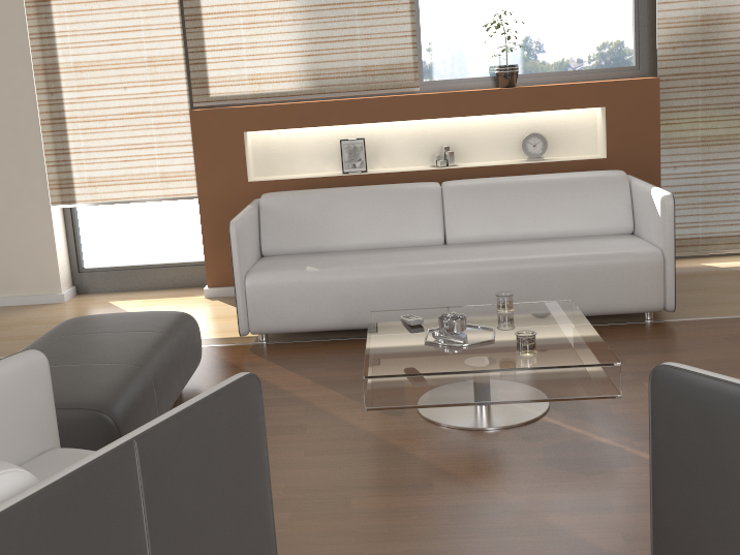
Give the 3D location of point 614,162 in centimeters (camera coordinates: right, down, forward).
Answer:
(151, -71, 568)

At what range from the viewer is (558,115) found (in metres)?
5.87

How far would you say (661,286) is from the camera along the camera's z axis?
4629mm

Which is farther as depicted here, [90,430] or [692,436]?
[90,430]

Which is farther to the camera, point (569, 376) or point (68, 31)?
point (68, 31)

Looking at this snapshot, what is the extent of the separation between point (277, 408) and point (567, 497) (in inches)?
54.4

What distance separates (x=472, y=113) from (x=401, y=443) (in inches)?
111

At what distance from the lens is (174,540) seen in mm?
1978

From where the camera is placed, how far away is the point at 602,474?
3.05m

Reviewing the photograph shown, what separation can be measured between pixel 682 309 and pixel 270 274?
2.19m

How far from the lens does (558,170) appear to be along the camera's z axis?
18.7 ft

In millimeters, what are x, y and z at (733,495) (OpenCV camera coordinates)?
(772, 463, 1985)

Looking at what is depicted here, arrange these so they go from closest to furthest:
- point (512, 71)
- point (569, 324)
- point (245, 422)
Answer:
1. point (245, 422)
2. point (569, 324)
3. point (512, 71)

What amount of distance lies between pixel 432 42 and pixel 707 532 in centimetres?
437

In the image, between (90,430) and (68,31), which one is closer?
(90,430)

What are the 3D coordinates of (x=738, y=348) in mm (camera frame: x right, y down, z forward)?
(1675, 323, 4219)

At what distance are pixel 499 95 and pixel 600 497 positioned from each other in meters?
3.26

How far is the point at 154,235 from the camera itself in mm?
6220

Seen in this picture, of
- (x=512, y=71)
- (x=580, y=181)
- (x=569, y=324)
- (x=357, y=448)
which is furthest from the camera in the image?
(x=512, y=71)

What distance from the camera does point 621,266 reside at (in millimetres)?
4608

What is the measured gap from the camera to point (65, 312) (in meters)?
5.78

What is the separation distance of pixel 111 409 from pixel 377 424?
105 cm

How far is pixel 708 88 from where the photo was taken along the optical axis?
5645 millimetres
